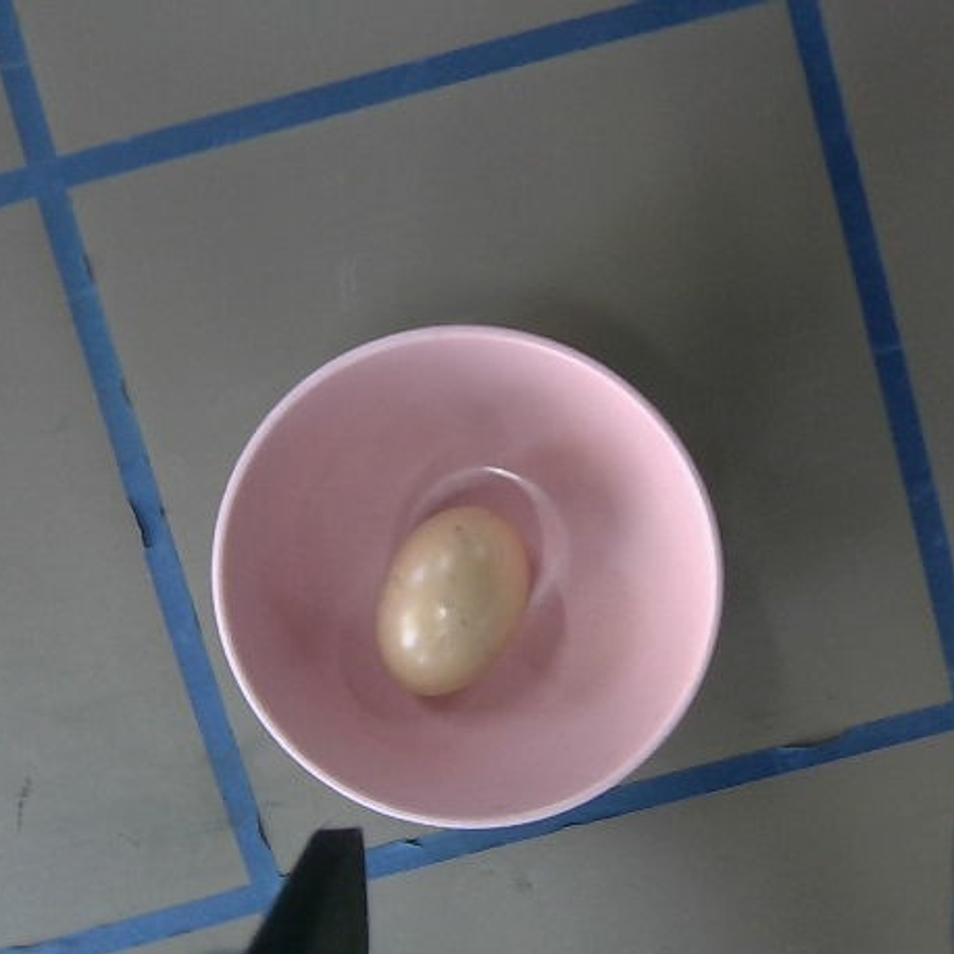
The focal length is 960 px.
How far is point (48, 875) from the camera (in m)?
0.318
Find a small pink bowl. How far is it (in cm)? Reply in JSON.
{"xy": [615, 688], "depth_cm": 28.4}
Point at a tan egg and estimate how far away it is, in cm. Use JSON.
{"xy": [453, 603], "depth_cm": 27.7}
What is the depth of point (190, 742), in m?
0.314
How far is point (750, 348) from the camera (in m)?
0.304
